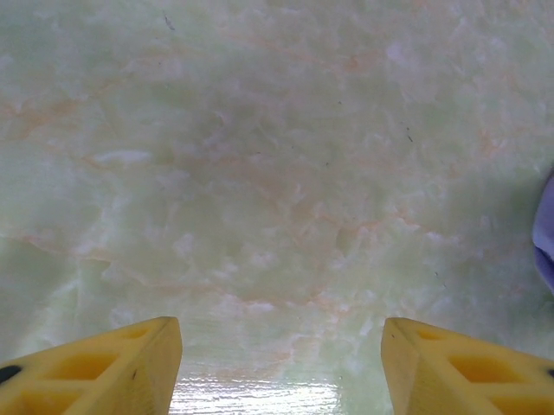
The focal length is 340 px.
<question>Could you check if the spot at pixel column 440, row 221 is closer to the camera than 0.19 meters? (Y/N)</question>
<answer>N</answer>
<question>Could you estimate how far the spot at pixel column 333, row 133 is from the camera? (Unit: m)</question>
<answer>0.245 meters</answer>
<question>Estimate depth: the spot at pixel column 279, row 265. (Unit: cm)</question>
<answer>22.5 centimeters</answer>
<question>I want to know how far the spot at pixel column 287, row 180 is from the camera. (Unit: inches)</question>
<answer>9.1 inches</answer>
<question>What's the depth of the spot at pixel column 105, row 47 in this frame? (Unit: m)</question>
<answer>0.195 meters</answer>
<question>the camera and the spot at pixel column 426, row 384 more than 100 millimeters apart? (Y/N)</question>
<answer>N</answer>
